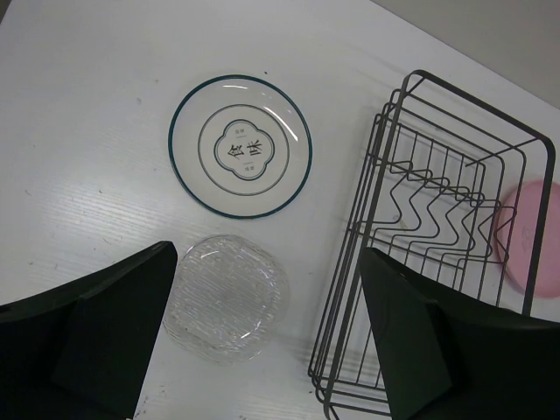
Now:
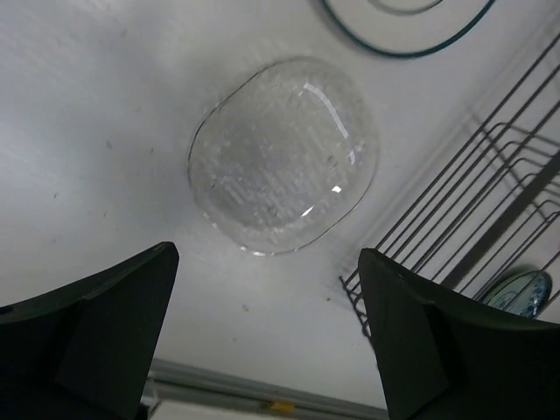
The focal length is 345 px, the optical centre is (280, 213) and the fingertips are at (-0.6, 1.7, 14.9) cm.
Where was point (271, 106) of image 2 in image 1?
[206, 269]
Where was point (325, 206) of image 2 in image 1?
[269, 317]
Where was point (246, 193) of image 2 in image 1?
[210, 327]
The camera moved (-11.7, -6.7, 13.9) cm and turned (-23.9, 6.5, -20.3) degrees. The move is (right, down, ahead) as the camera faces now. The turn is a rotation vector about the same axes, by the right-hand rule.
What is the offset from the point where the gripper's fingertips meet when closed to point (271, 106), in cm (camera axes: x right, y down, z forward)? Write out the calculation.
In image 1: (206, 269)
Lens distortion: small
Without the rotation = (206, 269) rotated by (23.9, -6.5, 20.3) degrees = (171, 86)
Parallax in x = 171 - 271 = -100 px
Pixels from centre = 171 - 280 = -109 px
Depth = (focal length * move right - pixels from centre * move ahead) / parallax = (345 * (-11.7) - (-109) * 13.9) / (-100) = (-4036.5 - (-1515.1)) / (-100) = -2521.4 / (-100) = 25.2 cm
Right of the camera = (x - centre x) * depth / focal length = (271 - 280) * 25.2 / 345 = -0.7 cm
Down from the camera = (y - centre y) * depth / focal length = (106 - 213) * 25.2 / 345 = -7.8 cm
From the fingertips = (right, down, depth) - fingertips = (-0.7, -7.8, 25.2) - (-0.6, 1.7, 14.9) = (-0.1, -9.5, 10.3) cm
Between the fingers? no
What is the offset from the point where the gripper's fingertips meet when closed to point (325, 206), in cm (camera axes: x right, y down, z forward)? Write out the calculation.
In image 1: (269, 317)
Lens distortion: small
Without the rotation = (269, 317) rotated by (23.9, -6.5, 20.3) degrees = (221, 156)
Parallax in x = 221 - 325 = -104 px
Pixels from centre = 221 - 280 = -59 px
Depth = (focal length * move right - pixels from centre * move ahead) / parallax = (345 * (-11.7) - (-59) * 13.9) / (-104) = (-4036.5 - (-820.1)) / (-104) = -3216.4 / (-104) = 30.9 cm
Right of the camera = (x - centre x) * depth / focal length = (325 - 280) * 30.9 / 345 = 4.0 cm
Down from the camera = (y - centre y) * depth / focal length = (206 - 213) * 30.9 / 345 = -0.6 cm
From the fingertips = (right, down, depth) - fingertips = (4.0, -0.6, 30.9) - (-0.6, 1.7, 14.9) = (4.6, -2.3, 16.0) cm
Between the fingers? no
